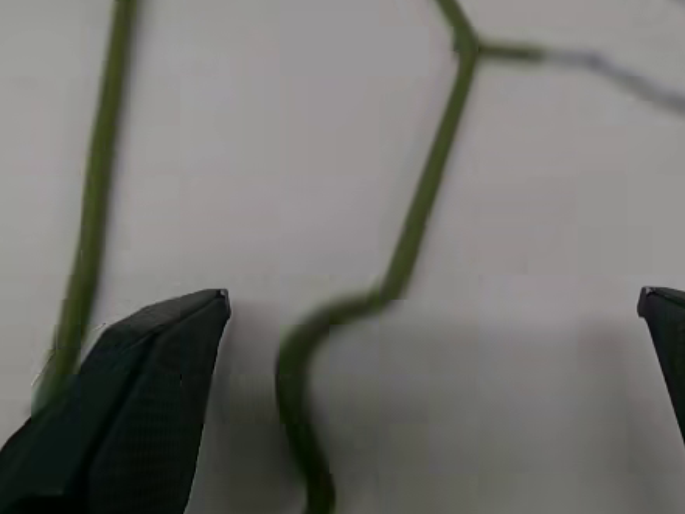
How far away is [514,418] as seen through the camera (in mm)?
112

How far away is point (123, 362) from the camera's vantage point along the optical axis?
71 mm

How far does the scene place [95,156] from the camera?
12.7cm

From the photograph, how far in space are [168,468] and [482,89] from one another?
0.389 feet

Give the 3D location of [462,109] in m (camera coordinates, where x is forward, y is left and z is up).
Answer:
(0.150, -0.030, 0.036)

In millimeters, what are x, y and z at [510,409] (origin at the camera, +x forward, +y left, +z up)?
(113, -31, -28)

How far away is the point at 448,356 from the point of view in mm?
117

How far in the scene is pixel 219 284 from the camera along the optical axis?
115 mm

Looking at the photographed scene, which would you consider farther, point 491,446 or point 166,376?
point 491,446

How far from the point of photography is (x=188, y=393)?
84mm

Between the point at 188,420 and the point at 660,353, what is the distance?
2.89 inches

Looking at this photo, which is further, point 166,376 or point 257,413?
point 257,413

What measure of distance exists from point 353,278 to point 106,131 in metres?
0.060

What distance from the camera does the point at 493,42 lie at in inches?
6.44

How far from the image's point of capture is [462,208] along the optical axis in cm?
13.5

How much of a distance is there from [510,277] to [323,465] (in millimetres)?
54

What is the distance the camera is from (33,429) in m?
0.064

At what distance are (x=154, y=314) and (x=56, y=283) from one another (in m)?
0.037

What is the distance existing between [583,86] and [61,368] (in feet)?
0.465

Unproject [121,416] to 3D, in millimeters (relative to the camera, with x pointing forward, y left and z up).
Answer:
(65, 23, -17)
